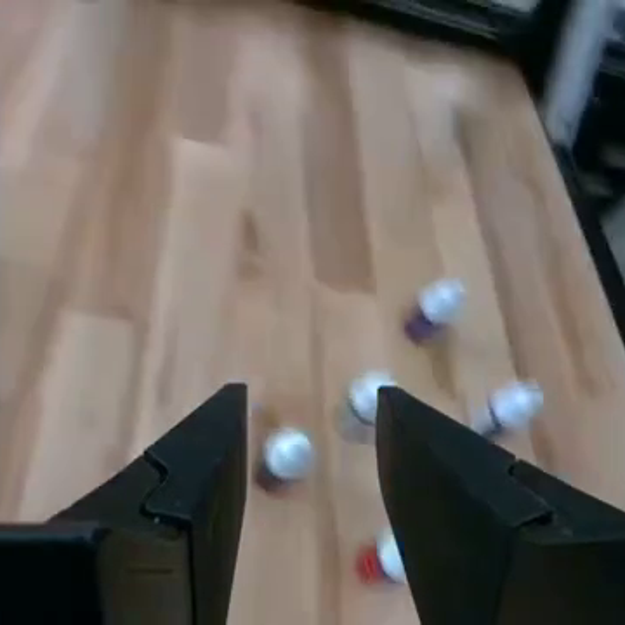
[request] if the gripper stays where it is, does the small white-capped bottle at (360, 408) have to go left to line up with it? Reply YES or NO.
[reply] YES.
[request] If the gripper's fingertips can go 9.3 in, is the white cap at (290, 453) too far away to reach in a straight line? Reply YES or NO.
[reply] NO.
